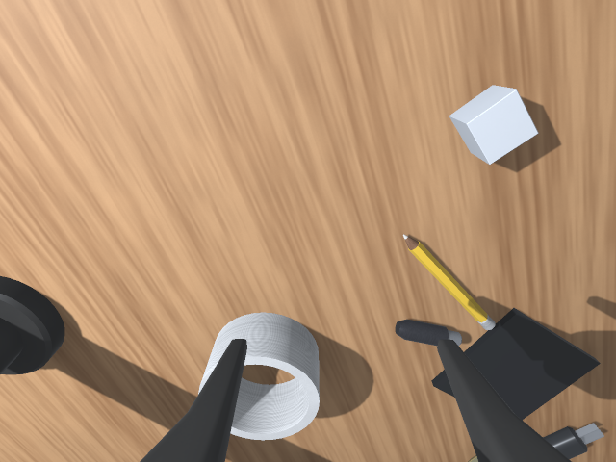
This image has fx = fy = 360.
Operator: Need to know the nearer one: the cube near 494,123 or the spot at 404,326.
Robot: the cube near 494,123
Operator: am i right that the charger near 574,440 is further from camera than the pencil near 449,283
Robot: yes
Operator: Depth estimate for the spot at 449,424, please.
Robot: 35.3 cm
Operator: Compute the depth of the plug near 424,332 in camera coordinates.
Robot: 28.3 cm
